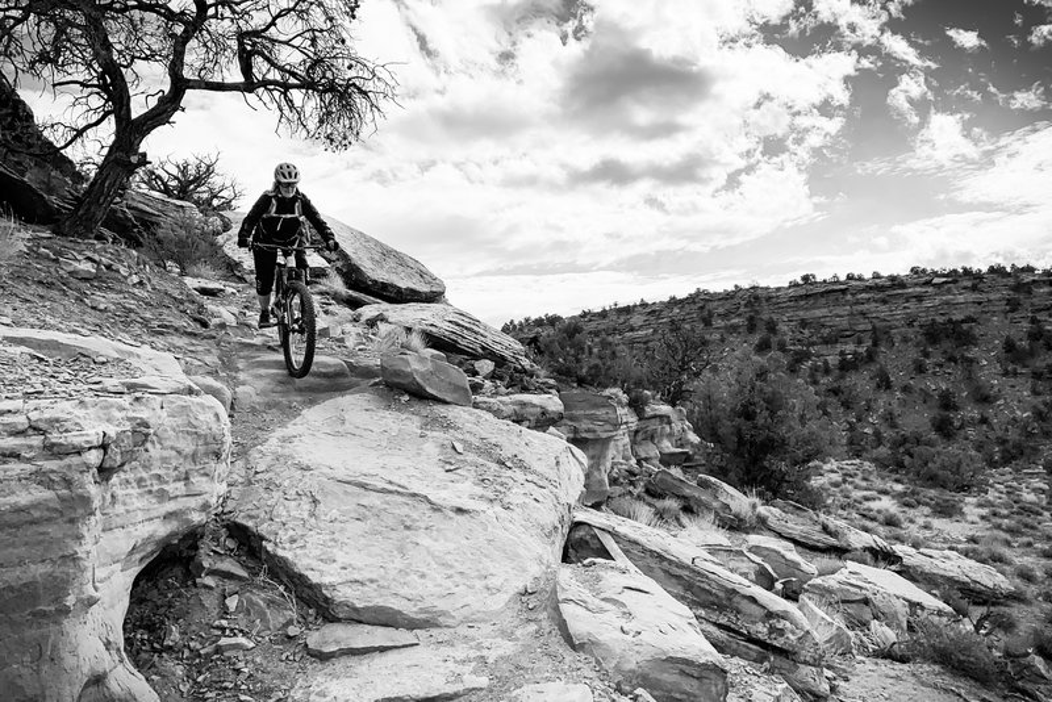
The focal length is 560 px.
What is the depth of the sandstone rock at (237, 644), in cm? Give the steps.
Endpoints: (215, 645), (254, 642)
Actual size ≈ 25.8 cm
Size in pixels = √((254 - 215)² + (645 - 642)²) = 39 px
Distance from the camera = focal length · actual size / size in pixels = 560 · 25.8 / 39 = 370.5 cm
